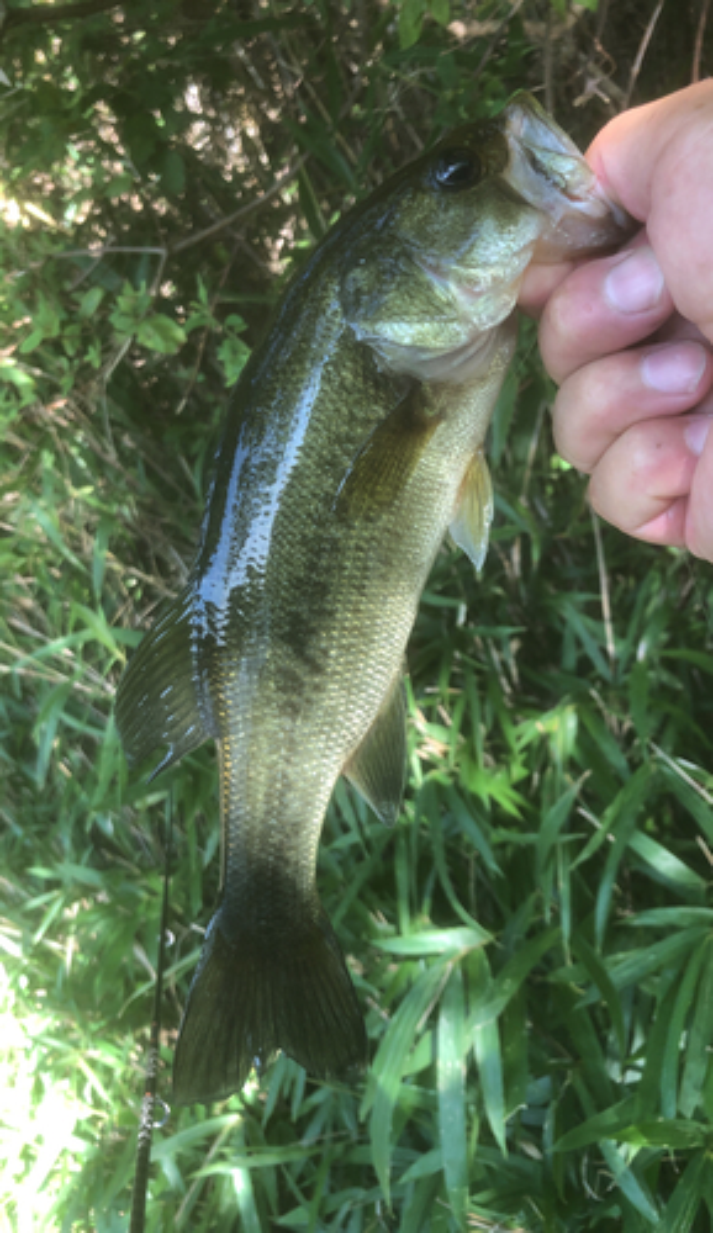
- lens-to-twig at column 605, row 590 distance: 0.359 metres
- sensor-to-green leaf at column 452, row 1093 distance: 0.320 metres
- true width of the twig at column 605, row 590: 0.003 metres
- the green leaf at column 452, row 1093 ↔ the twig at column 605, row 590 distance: 0.214 metres
